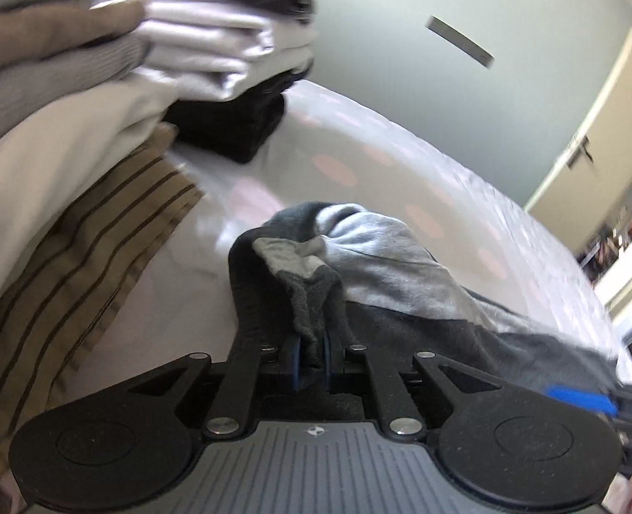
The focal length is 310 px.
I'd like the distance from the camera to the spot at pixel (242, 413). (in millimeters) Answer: 63 mm.
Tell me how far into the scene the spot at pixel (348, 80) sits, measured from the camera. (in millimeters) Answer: 1552 mm.
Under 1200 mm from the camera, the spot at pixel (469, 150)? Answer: No.
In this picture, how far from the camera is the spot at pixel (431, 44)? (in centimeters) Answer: 136.7 cm.
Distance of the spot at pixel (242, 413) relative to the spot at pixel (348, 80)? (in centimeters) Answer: 182.4 cm.
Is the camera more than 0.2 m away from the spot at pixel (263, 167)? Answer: Yes.
